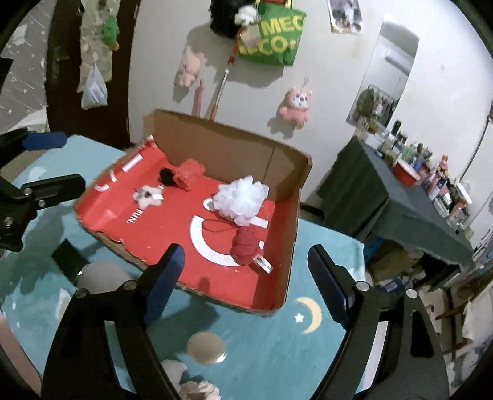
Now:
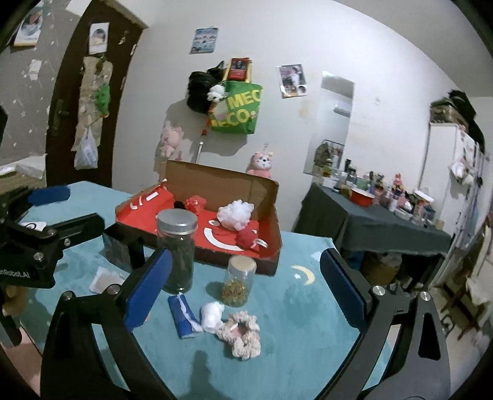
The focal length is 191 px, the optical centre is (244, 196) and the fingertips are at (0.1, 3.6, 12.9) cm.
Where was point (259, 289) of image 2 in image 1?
[242, 340]
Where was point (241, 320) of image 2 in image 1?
[197, 393]
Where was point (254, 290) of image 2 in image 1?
[234, 340]
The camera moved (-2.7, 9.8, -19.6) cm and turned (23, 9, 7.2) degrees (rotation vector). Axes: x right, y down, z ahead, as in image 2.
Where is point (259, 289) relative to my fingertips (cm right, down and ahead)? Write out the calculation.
Match in image 1: (242, 340)
Lens distortion: too large to triangulate
Depth ≈ 31.2 cm
Right of the camera ≈ 2.6 cm
Down from the camera ≈ 16.7 cm
From the fingertips = (right, down, depth) - fingertips = (2.6, 16.7, 31.2) - (0.1, 3.6, 12.9) = (2.5, 13.1, 18.3) cm
Between the fingers? no
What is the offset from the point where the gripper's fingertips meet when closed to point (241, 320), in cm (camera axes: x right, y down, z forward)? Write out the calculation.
Match in image 1: (197, 393)
Lens distortion: too large to triangulate
Depth ≈ 21.6 cm
Right of the camera ≈ -0.5 cm
Down from the camera ≈ 16.7 cm
From the fingertips = (right, down, depth) - fingertips = (-0.5, 16.7, 21.6) - (0.1, 3.6, 12.9) = (-0.6, 13.1, 8.7) cm
Between the fingers? no
